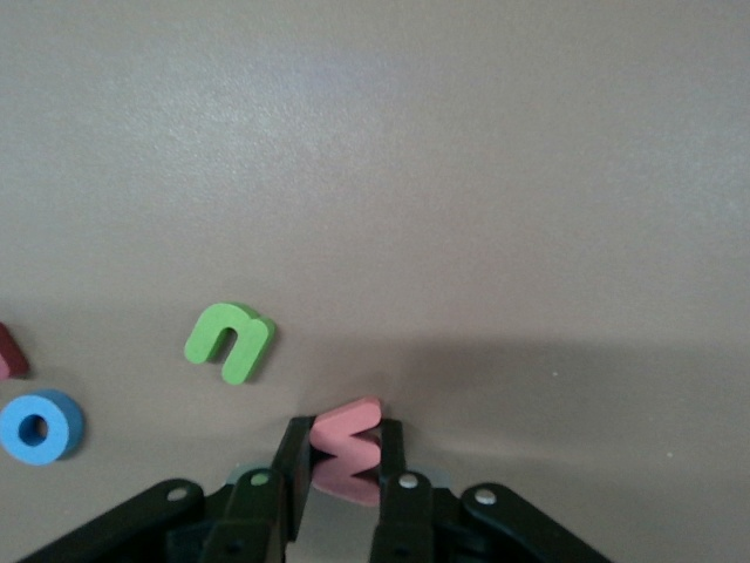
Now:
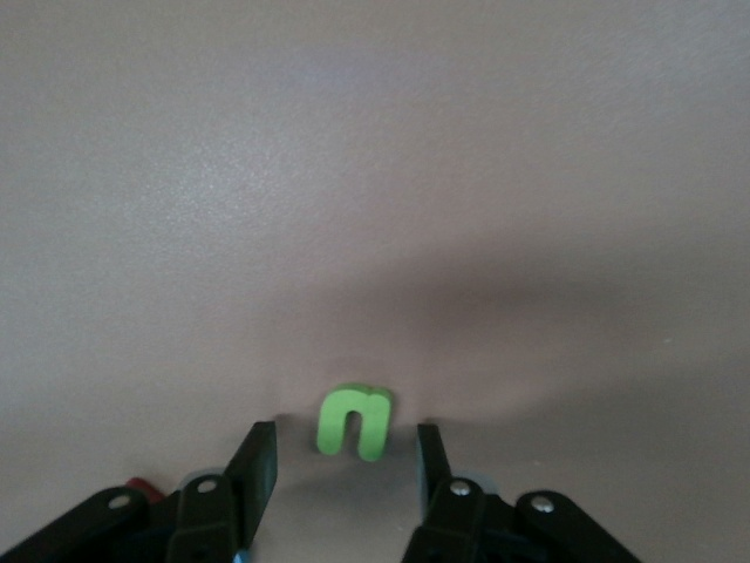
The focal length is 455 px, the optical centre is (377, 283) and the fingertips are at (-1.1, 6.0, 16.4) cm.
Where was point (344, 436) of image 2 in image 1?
[213, 349]
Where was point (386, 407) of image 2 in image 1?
[263, 336]
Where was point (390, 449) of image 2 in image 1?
[255, 381]
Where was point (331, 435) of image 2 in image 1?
[200, 344]
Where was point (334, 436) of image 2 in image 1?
[203, 347]
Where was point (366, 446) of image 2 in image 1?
[231, 366]
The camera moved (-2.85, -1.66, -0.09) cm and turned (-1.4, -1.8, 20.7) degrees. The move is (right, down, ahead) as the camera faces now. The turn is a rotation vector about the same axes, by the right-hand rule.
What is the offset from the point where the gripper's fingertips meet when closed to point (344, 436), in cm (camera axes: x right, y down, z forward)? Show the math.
Same point in image 1: (213, 349)
Lens distortion: small
Without the rotation = (213, 349) rotated by (1.4, 1.8, -20.7) degrees = (261, 388)
Parallax in x = 261 - 344 = -83 px
Pixels from centre = 261 - 377 = -116 px
Depth = (focal length * move right - pixels from centre * move ahead) / parallax = (455 * (-2.85) - (-116) * (-0.09)) / (-83) = (-1296.75 - 10.44) / (-83) = -1307.19 / (-83) = 15.7 cm
Right of the camera = (x - centre x) * depth / focal length = (344 - 377) * 15.7 / 455 = -1.1 cm
Down from the camera = (y - centre y) * depth / focal length = (436 - 283) * 15.7 / 455 = 5.3 cm
From the fingertips = (right, down, depth) - fingertips = (-1.1, 5.3, 15.7) - (-1.1, 6.0, 16.4) = (0.0, -0.7, -0.7) cm
Is that point where the fingertips would close? yes
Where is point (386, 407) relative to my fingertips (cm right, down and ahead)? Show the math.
Same point in image 1: (263, 336)
Lens distortion: small
Without the rotation = (263, 336) rotated by (1.4, 1.8, -20.7) degrees = (302, 359)
Parallax in x = 302 - 386 = -84 px
Pixels from centre = 302 - 377 = -75 px
Depth = (focal length * move right - pixels from centre * move ahead) / parallax = (455 * (-2.85) - (-75) * (-0.09)) / (-84) = (-1296.75 - 6.75) / (-84) = -1303.5 / (-84) = 15.5 cm
Right of the camera = (x - centre x) * depth / focal length = (386 - 377) * 15.5 / 455 = 0.3 cm
Down from the camera = (y - centre y) * depth / focal length = (407 - 283) * 15.5 / 455 = 4.2 cm
From the fingertips = (right, down, depth) - fingertips = (0.3, 4.2, 15.5) - (-1.1, 6.0, 16.4) = (1.4, -1.8, -0.9) cm
Is that point where the fingertips would close? maybe
